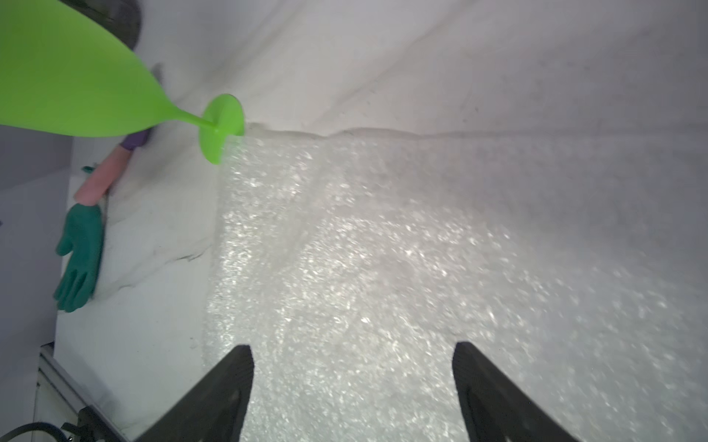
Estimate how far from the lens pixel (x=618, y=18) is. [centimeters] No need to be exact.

Somewhere near 14cm.

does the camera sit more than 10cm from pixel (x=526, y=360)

Yes

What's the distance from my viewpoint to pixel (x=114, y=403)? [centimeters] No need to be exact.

Pixel (x=114, y=403) sits about 38cm away.

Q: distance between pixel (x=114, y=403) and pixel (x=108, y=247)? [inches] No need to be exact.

About 9in apart.

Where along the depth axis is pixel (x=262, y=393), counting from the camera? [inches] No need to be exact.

Depth: 10in.

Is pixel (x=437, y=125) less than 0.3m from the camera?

Yes

